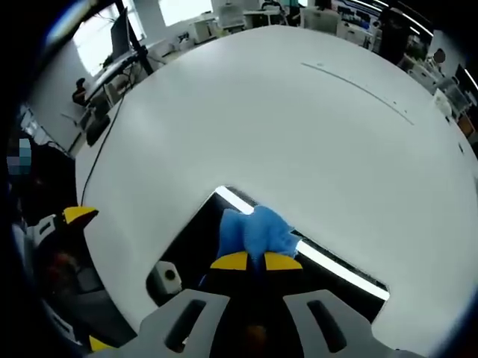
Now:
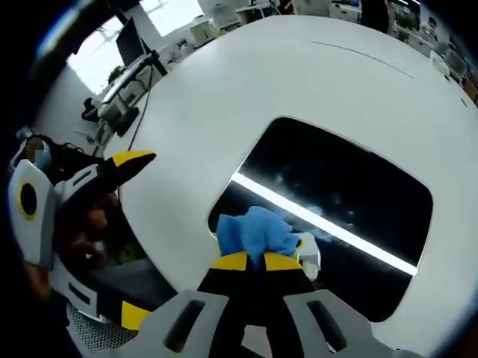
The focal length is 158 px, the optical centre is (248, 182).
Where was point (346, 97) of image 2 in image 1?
[323, 156]
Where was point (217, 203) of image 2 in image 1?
[153, 268]
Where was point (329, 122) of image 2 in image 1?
[287, 197]
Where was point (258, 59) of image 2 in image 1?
[235, 80]
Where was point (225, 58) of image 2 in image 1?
[203, 72]
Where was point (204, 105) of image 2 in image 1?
[159, 138]
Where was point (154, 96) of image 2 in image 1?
[127, 105]
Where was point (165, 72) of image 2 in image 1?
[151, 72]
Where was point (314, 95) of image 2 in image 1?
[280, 150]
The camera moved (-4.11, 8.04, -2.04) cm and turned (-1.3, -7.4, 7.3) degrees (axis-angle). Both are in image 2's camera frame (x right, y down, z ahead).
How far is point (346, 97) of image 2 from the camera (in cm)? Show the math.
Same point in image 1: (323, 156)
Lens distortion: too large to triangulate
Depth ≈ 17.8 cm
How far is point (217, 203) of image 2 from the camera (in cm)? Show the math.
Same point in image 1: (153, 268)
Lens distortion: too large to triangulate
Depth ≈ 16.6 cm
